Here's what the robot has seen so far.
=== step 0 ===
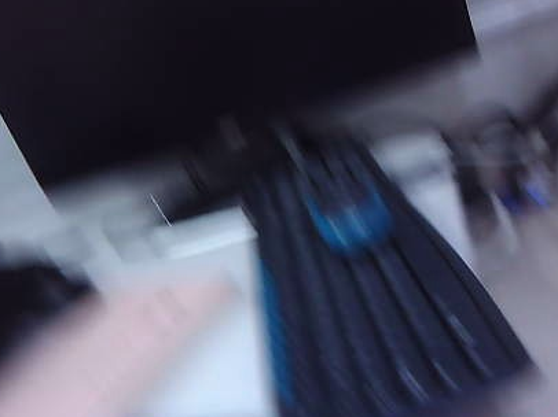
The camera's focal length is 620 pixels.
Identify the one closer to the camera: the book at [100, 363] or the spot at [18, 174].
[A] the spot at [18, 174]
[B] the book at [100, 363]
B

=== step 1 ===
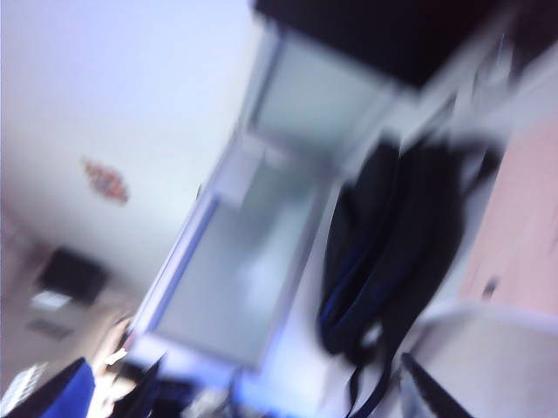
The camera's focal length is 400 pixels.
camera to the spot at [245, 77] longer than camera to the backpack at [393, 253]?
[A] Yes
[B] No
A

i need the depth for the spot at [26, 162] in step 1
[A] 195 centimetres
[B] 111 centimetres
A

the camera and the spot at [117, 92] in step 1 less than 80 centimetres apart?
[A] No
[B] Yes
A

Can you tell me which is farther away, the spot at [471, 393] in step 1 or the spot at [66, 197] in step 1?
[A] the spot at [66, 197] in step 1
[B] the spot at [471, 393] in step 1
A

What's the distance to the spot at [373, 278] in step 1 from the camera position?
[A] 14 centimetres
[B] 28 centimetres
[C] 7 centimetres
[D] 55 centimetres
D

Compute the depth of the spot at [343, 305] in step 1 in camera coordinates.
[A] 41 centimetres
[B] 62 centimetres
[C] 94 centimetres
B

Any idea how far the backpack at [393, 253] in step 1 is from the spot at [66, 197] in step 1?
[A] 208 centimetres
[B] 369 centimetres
A

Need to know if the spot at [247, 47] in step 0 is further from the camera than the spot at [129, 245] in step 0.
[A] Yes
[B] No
B

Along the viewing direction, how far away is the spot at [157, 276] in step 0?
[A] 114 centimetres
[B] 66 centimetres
B

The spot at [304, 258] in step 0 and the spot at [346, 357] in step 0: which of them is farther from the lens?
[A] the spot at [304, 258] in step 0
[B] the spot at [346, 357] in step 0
A

